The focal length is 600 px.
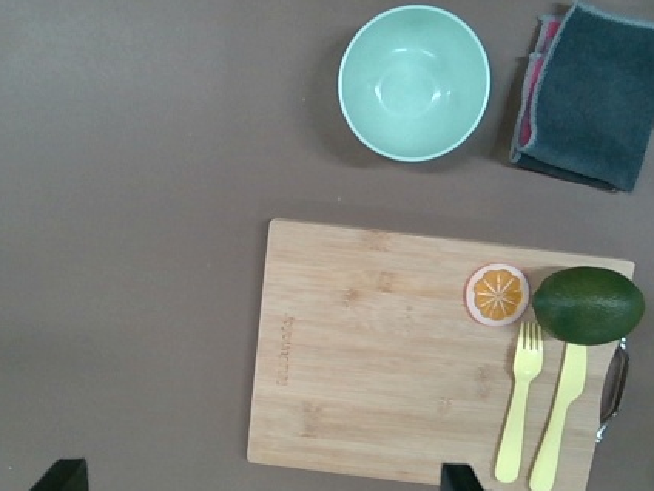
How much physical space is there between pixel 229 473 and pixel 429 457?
0.198 meters

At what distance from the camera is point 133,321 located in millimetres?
564

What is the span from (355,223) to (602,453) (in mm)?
329

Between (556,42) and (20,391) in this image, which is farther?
(20,391)

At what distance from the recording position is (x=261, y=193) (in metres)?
0.544

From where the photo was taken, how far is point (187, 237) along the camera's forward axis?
0.551 metres

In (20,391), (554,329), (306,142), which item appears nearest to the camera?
(554,329)

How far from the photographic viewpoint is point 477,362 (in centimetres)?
55.2

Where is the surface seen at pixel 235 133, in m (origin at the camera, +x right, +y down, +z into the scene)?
(-0.083, -0.100, 0.537)

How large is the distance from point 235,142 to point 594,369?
39.0cm

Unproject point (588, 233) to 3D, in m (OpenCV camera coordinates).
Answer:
(0.237, -0.010, 0.546)

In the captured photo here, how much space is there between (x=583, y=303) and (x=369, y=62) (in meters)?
0.263

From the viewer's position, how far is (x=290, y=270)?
1.772 ft

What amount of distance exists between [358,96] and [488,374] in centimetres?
27.8

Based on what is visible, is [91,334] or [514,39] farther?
[91,334]

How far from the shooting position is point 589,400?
55.9cm

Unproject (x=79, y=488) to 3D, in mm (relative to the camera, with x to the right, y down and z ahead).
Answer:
(-61, 60, 143)

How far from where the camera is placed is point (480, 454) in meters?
0.568

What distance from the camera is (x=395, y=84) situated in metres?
0.516

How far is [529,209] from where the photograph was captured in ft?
1.783

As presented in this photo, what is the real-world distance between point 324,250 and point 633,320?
0.857 feet

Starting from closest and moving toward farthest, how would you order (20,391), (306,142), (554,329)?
(554,329) < (306,142) < (20,391)

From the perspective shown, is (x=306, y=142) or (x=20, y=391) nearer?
(x=306, y=142)
